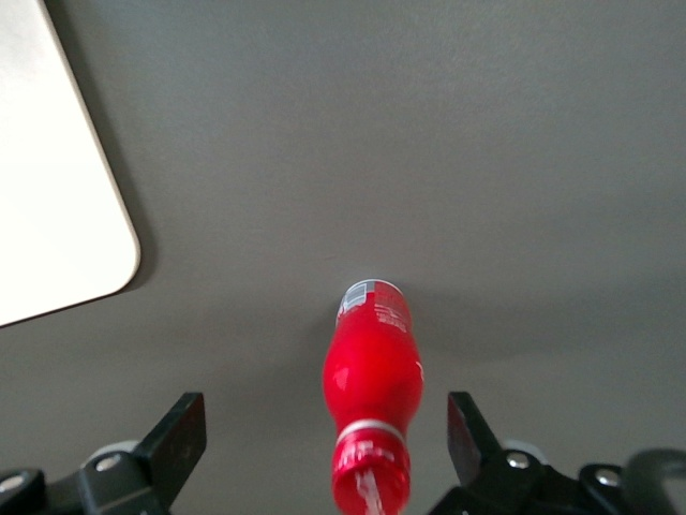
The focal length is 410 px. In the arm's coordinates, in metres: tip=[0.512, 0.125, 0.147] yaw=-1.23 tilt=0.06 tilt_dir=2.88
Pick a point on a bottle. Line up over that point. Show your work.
Bottle: at (370, 398)
Where the gripper would land: (330, 356)
Gap right in the image ≈ 0.018 m
Gap up in the image ≈ -0.005 m
Image right, in the arm's axes = (cos(yaw), sin(yaw)) = (cos(-1.23), sin(-1.23)) = (0.334, -0.942)
Image up, in the arm's axes = (-sin(yaw), cos(yaw)) = (0.942, 0.334)
Move = gap right × image right + gap up × image up = 0.018 × (0.334, -0.942) + (-0.005) × (0.942, 0.334) = (0.001, -0.019) m
Goal = tip + move = (0.512, 0.125) + (0.001, -0.019) = (0.513, 0.106) m
Length of the move = √(0.001² + (-0.019)²) = 0.019 m
Lined up before moving (within 0.02 m)? 0.019 < 0.02, so yes
